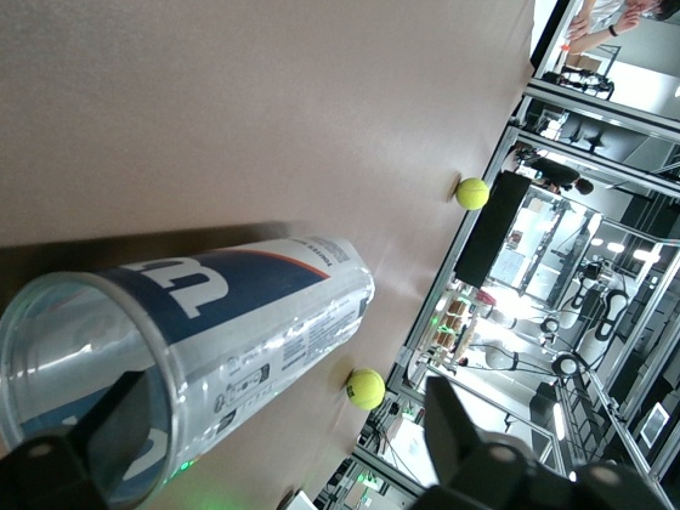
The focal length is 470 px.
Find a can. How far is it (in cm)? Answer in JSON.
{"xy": [228, 324], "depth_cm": 16.1}
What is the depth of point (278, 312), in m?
0.187
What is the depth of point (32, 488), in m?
0.092
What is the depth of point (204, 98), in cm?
18.9
